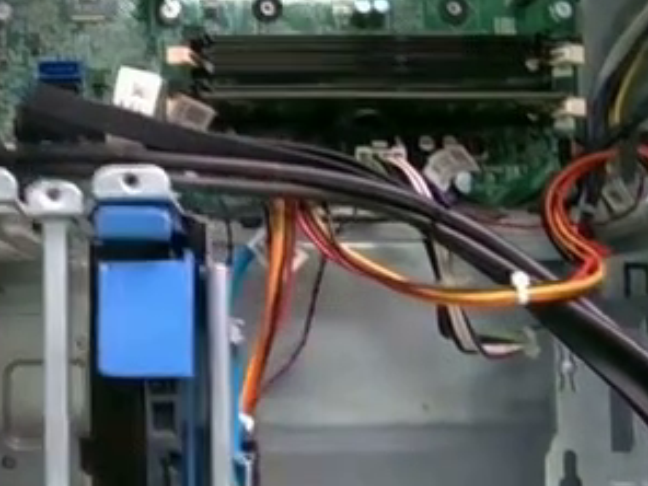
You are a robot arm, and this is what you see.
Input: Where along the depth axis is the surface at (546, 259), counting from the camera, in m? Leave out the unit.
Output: 0.360
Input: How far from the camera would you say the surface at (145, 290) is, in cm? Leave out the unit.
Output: 19.4
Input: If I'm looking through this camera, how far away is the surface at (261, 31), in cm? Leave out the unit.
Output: 34.8
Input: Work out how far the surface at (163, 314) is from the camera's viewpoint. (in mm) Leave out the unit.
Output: 194
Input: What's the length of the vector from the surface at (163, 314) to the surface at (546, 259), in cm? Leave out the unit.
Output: 20.7
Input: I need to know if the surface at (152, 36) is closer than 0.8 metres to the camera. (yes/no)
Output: yes
